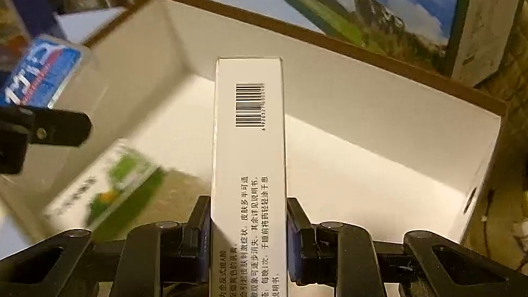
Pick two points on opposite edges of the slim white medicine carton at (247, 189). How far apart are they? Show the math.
True span ≈ 2.2 cm
Endpoints: (211, 189), (286, 189)
Span in pixels = 286 − 211 = 75 px
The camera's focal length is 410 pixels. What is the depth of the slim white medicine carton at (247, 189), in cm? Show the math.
Distance = focal length × true span / span in pixels = 410 × 2.2 / 75 = 12.0 cm
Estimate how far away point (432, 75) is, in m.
0.26
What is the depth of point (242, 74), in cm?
13.6
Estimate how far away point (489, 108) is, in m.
0.24
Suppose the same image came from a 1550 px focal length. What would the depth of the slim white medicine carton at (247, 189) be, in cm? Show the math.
Distance = focal length × true span / span in pixels = 1550 × 2.2 / 75 = 45.5 cm
